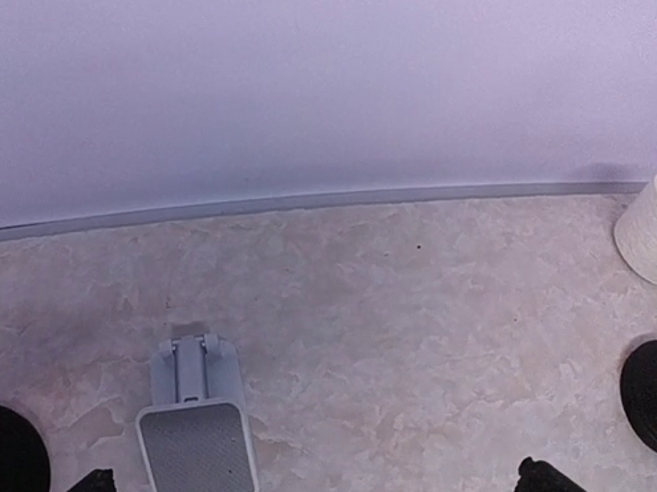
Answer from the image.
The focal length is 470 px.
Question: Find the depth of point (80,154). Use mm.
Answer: 384 millimetres

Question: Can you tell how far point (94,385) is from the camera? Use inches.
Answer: 12.4 inches

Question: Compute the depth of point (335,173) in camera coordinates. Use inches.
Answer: 18.3 inches

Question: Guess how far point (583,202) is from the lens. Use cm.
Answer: 49.1 centimetres

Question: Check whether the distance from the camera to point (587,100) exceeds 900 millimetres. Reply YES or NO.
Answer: NO

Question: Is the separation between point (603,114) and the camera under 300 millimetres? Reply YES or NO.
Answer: NO

